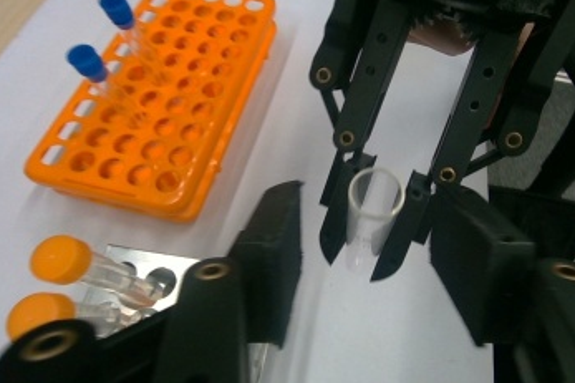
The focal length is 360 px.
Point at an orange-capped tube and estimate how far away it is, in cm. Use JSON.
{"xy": [65, 264], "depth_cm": 15.7}
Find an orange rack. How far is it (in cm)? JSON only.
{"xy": [143, 168], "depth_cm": 26.9}
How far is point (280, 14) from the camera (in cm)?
41.4
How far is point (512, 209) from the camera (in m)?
0.449
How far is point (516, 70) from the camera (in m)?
0.118
